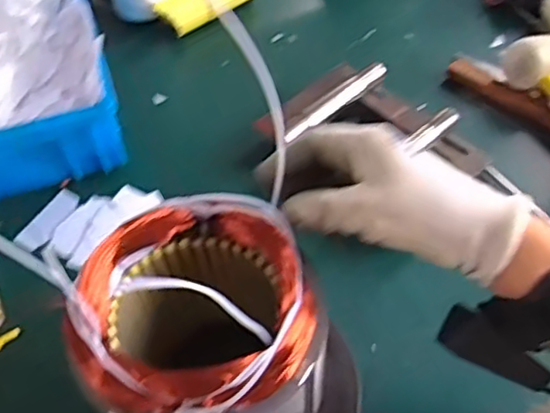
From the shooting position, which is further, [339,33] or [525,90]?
[339,33]

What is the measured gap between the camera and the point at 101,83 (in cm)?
58.8

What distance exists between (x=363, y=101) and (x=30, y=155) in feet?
1.082

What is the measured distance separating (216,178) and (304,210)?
0.797ft

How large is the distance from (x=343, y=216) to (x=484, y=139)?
12.86 inches

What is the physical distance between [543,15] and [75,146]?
55.3cm

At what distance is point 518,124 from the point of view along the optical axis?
0.663 metres

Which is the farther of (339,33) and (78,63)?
(339,33)

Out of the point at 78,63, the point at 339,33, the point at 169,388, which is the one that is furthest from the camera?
the point at 339,33

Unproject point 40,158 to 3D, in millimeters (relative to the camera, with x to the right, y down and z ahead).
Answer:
(-222, -42, 590)

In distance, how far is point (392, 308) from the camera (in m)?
0.527

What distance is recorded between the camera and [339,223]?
36.2cm

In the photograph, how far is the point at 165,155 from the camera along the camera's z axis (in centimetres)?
64.2

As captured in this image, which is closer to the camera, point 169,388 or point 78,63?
point 169,388

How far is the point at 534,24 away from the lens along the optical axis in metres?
0.759

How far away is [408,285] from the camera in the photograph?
536 millimetres

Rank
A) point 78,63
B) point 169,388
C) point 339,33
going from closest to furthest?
point 169,388
point 78,63
point 339,33

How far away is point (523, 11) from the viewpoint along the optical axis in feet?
2.511

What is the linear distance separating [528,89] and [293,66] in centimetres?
26.2

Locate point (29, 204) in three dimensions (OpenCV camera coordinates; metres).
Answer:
(-0.243, 0.001, 0.611)

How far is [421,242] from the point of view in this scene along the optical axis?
34.8cm

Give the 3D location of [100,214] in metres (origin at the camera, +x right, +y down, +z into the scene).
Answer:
(-0.170, 0.011, 0.598)

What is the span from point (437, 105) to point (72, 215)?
1.286 ft
